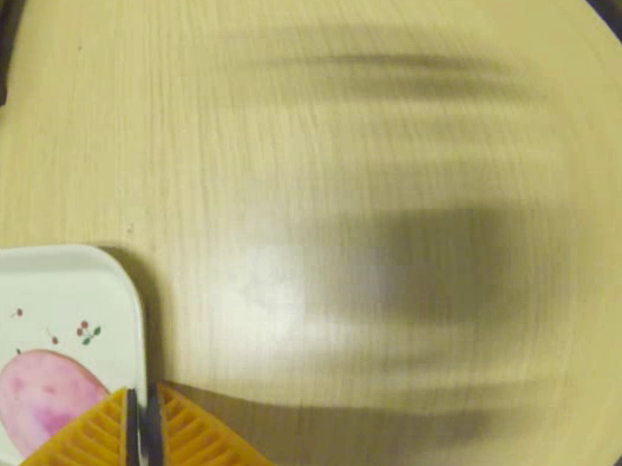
in the picture how much farther away the spot at pixel (x=71, y=47) is than the spot at pixel (x=380, y=312)
(a) 5.7 cm (b) 1.3 cm (c) 2.7 cm
(c)

Work out how far the spot at pixel (x=0, y=17) is from the camera's viewpoint.
(a) 9.4 cm (b) 17.2 cm (c) 5.1 cm
(b)

Is it the case that the spot at pixel (x=137, y=91) is closer to the camera than the spot at pixel (x=260, y=387)?
(a) No (b) Yes
(a)

How far is the spot at pixel (x=358, y=107) from where the picture was taken?
(a) 14.7 cm (b) 28.1 cm
(a)

